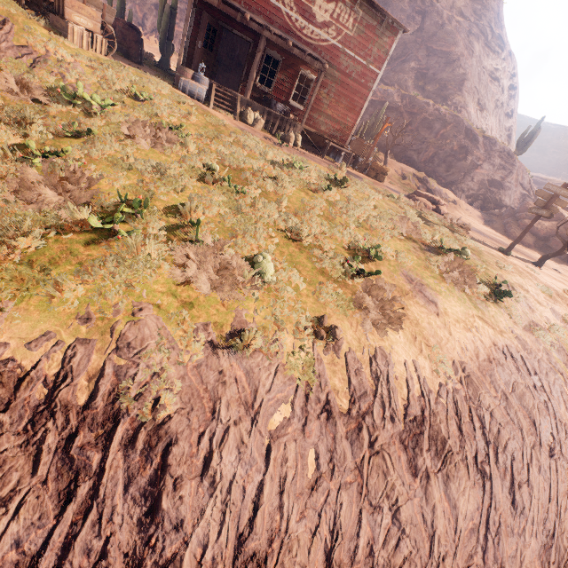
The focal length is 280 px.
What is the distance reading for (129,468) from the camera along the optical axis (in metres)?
3.39

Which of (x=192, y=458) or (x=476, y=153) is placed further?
(x=476, y=153)

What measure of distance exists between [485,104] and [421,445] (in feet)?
169

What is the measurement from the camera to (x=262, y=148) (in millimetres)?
9781

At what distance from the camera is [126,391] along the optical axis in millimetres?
3631

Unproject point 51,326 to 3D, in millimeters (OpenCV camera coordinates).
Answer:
(-3029, 550, 3707)

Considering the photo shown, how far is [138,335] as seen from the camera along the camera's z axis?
3.99 m

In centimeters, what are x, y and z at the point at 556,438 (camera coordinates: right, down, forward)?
(633, 361, 661)

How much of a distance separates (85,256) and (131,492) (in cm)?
335

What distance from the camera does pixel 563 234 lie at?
22.1m

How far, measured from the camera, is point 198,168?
7691mm

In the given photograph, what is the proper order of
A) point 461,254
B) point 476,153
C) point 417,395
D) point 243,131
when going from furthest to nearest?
1. point 476,153
2. point 243,131
3. point 461,254
4. point 417,395

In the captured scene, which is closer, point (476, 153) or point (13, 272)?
point (13, 272)

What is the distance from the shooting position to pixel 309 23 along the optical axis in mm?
14016

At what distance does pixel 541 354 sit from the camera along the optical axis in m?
8.02

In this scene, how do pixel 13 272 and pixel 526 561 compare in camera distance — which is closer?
pixel 13 272

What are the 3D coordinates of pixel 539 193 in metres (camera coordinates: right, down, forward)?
(10.79, -3.85, 12.01)

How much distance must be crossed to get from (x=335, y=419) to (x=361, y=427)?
1.64ft

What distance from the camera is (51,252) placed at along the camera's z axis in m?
4.32

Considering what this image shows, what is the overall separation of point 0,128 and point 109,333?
5.74 m

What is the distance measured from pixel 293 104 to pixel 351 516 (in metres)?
17.8

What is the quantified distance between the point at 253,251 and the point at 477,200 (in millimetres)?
31533

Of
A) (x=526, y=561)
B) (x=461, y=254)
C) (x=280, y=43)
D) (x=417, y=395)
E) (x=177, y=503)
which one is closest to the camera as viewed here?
(x=177, y=503)
